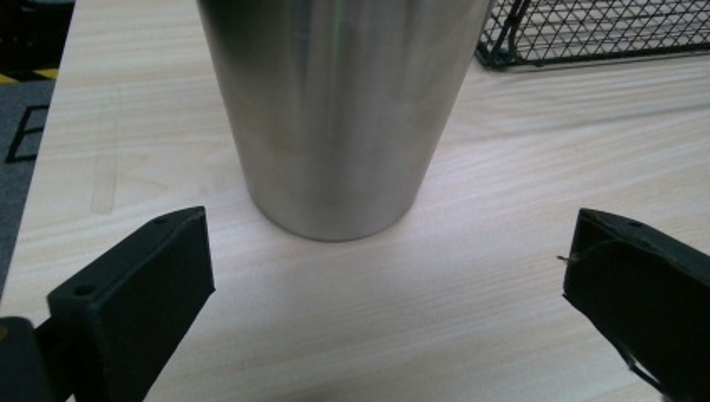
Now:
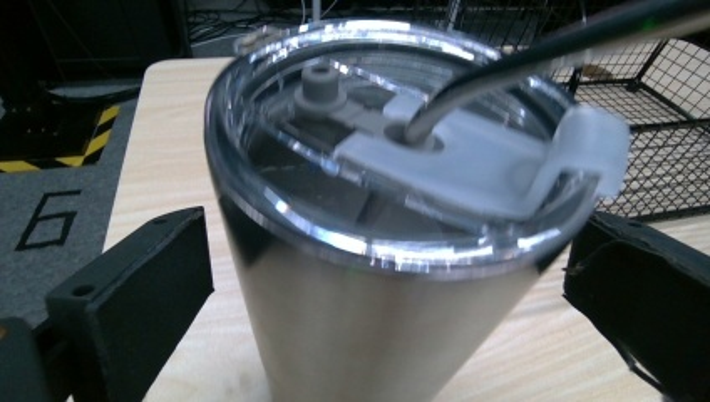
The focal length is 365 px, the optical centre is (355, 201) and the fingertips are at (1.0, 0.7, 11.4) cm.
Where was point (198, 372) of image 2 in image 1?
[169, 174]
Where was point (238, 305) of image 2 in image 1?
[216, 118]
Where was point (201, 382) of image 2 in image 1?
[172, 182]
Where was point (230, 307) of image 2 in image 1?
[205, 119]
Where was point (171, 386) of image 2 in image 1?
[137, 185]
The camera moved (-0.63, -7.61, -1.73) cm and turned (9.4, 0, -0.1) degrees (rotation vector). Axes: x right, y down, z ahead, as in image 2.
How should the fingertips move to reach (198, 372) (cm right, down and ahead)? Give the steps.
Match in image 1: (169, 174)
Lens distortion: small
Corrected for the turn = (169, 174) rotated by (-9.4, 0, 0.1) degrees = (169, 234)
Shift in y = 234 - 372 = -138 px
Pixels from centre = 234 - 201 = 33 px
Depth = (focal length · move down - pixels from centre · move ahead) / shift = (365 · (-7.61) - 33 · (-1.73)) / (-138) = (-2777.65 - (-57.09)) / (-138) = -2720.56 / (-138) = 19.7 cm
Right of the camera = (x - centre x) · depth / focal length = (198 - 355) · 19.7 / 365 = -8.5 cm
Down from the camera = (y - centre y) · depth / focal length = (372 - 201) · 19.7 / 365 = 9.2 cm
Offset = (right, down, depth) - fingertips = (-8.5, 9.2, 19.7) - (1.0, 0.7, 11.4) = (-9.5, 8.5, 8.3) cm
Between the fingers? no
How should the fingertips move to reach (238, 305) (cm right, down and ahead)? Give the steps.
Match in image 1: (216, 118)
Lens distortion: small
Corrected for the turn = (216, 118) rotated by (-9.4, 0, 0.1) degrees = (219, 179)
Shift in y = 179 - 305 = -126 px
Pixels from centre = 179 - 201 = -22 px
Depth = (focal length · move down - pixels from centre · move ahead) / shift = (365 · (-7.61) - (-22) · (-1.73)) / (-126) = (-2777.65 - 38.06) / (-126) = -2815.71 / (-126) = 22.3 cm
Right of the camera = (x - centre x) · depth / focal length = (238 - 355) · 22.3 / 365 = -7.1 cm
Down from the camera = (y - centre y) · depth / focal length = (305 - 201) · 22.3 / 365 = 6.4 cm
Offset = (right, down, depth) - fingertips = (-7.1, 6.4, 22.3) - (1.0, 0.7, 11.4) = (-8.1, 5.7, 10.9) cm
Between the fingers? no
